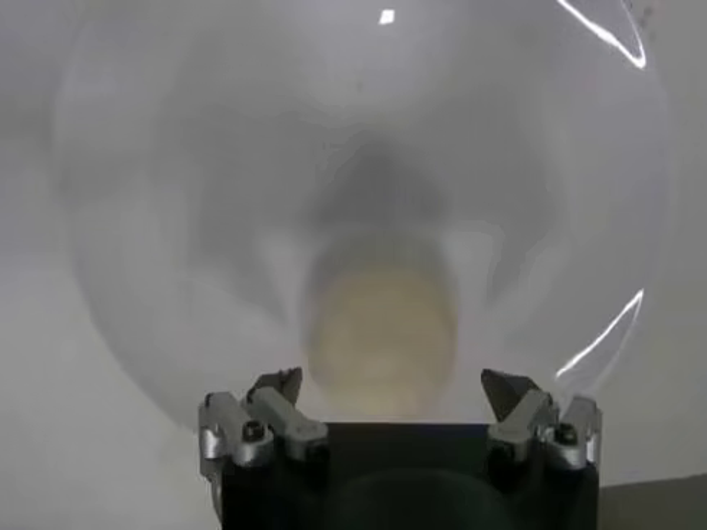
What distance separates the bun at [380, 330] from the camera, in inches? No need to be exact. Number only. 10
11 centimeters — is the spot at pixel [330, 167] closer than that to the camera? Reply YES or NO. NO
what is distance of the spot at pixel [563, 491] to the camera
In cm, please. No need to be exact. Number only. 14
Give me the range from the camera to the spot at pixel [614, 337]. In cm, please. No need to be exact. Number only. 28
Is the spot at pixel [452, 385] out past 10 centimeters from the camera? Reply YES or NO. YES
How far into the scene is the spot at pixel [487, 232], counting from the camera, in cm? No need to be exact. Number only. 27
